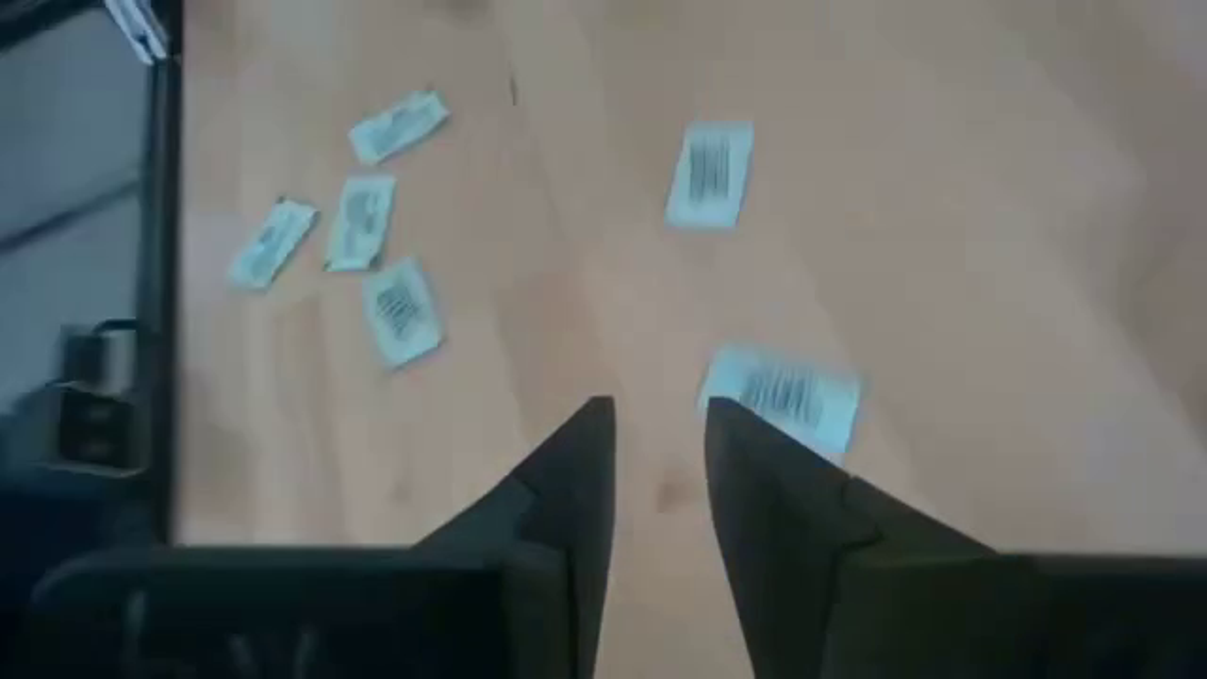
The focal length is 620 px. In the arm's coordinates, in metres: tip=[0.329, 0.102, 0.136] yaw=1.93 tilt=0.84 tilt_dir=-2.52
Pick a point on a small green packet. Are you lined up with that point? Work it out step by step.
Small green packet: pixel (400, 304)
Spot straight below the gripper: (734, 542)
Offset right in the image ≈ -0.157 m
Offset up in the image ≈ 0.121 m
Image right, in the arm's axes = (cos(yaw), sin(yaw)) = (cos(1.93), sin(1.93)) = (-0.352, 0.936)
Image up, in the arm's axes = (-sin(yaw), cos(yaw)) = (-0.936, -0.352)
Move = offset right × image right + offset up × image up = -0.157 × (-0.352, 0.936) + 0.121 × (-0.936, -0.352) = (-0.058, -0.190) m
Target = tip + move = (0.329, 0.102) + (-0.058, -0.190) = (0.271, -0.088) m
Distance to move = √((-0.058)² + (-0.190)²) = 0.199 m
Lined up (within 0.02 m)? 0.199 ≥ 0.02, so no
